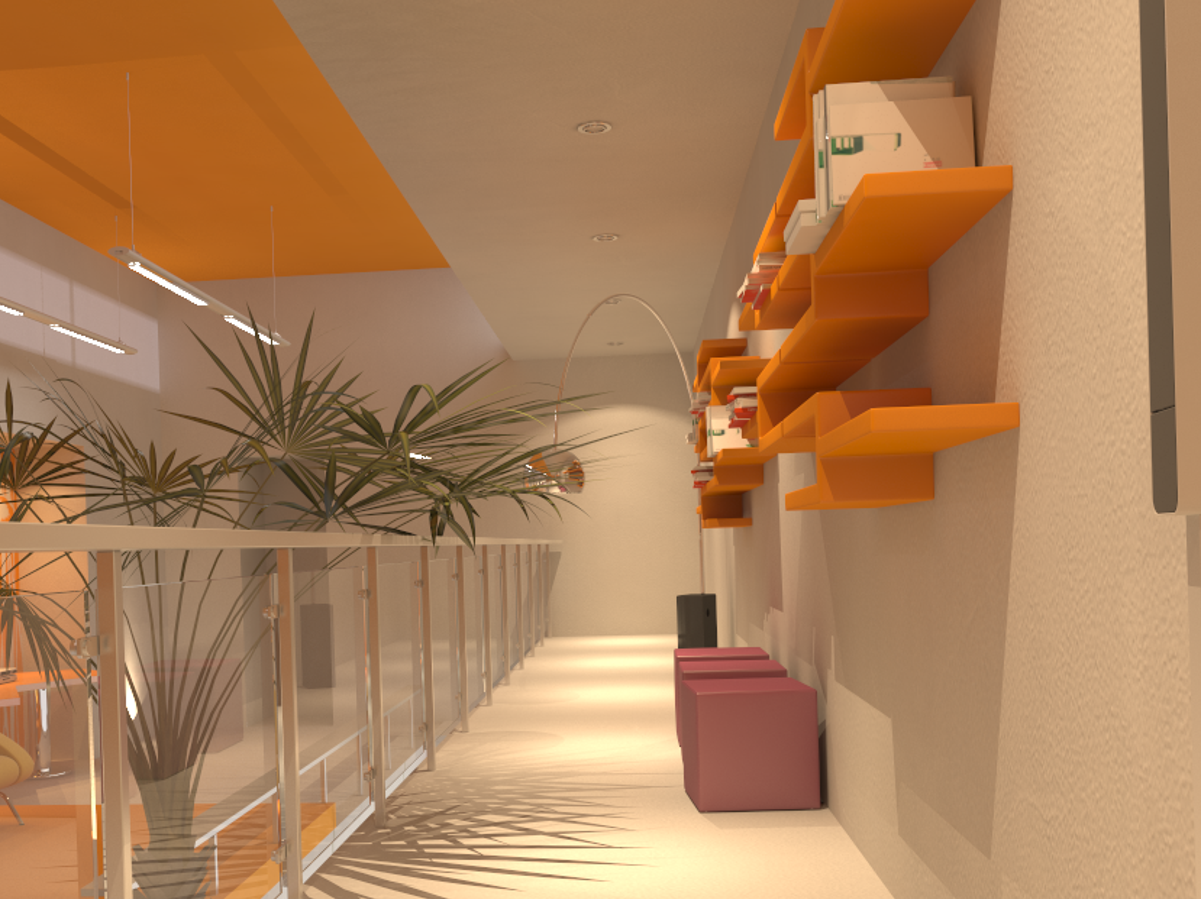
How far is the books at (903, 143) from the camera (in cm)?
223.7
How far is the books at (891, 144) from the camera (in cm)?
216.5
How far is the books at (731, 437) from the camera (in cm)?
550.0
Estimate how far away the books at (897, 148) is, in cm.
213.3
